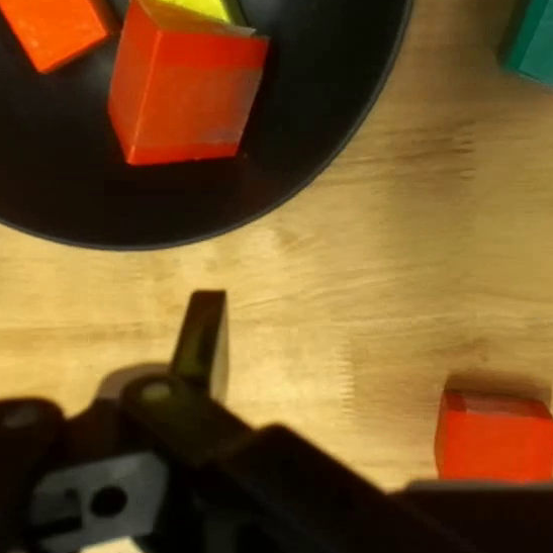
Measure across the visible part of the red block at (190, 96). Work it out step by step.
Actual size ≈ 4.2 cm
Endpoints: (115, 72), (248, 116)
Apparent size = sqrt((248 - 115)^2 + (116 - 72)^2) = 140 px
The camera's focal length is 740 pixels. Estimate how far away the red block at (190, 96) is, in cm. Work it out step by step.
Distance = focal length * actual size / apparent size = 740 * 4.2 / 140 = 22.2 cm
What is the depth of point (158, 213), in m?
0.228
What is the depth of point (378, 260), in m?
0.282
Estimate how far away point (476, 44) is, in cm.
24.8
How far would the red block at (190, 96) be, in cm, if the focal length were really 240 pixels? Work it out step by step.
Distance = focal length * actual size / apparent size = 240 * 4.2 / 140 = 7.2 cm
